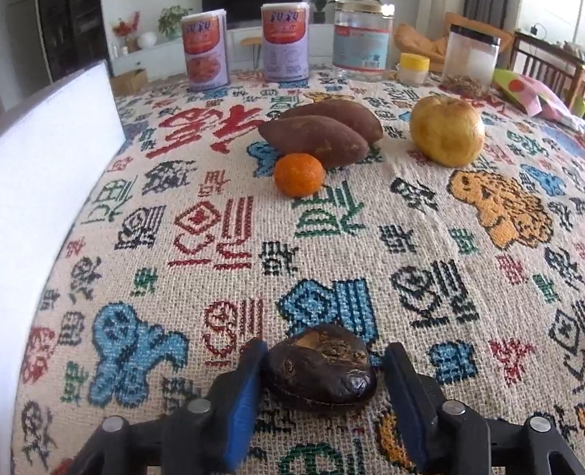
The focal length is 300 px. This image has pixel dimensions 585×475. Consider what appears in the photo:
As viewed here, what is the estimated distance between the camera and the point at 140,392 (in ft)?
0.360

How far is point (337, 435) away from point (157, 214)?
0.566ft

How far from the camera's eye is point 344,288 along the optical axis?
0.473 feet

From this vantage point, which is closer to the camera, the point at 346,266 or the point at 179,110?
the point at 346,266

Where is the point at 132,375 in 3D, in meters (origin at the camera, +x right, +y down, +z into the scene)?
(-0.076, 0.061, 0.116)

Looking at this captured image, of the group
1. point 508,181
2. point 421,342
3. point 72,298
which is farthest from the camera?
point 508,181

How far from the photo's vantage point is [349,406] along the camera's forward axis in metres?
0.089

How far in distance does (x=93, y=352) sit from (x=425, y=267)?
7.15 inches

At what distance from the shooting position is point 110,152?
25.9cm

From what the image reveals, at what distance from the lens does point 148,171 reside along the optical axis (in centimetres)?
23.5

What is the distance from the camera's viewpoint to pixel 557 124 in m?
0.360

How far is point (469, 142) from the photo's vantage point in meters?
0.194

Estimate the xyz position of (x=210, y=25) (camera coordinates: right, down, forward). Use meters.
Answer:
(-0.116, -0.287, 0.324)

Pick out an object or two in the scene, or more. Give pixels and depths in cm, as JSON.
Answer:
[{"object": "dark fruit", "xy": [321, 372], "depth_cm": 9.3}, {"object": "tablecloth", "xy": [377, 252], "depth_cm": 15.9}]

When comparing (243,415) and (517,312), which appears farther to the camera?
(517,312)

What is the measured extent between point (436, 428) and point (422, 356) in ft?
0.191

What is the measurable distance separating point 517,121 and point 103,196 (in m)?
0.517

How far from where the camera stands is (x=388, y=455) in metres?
0.088
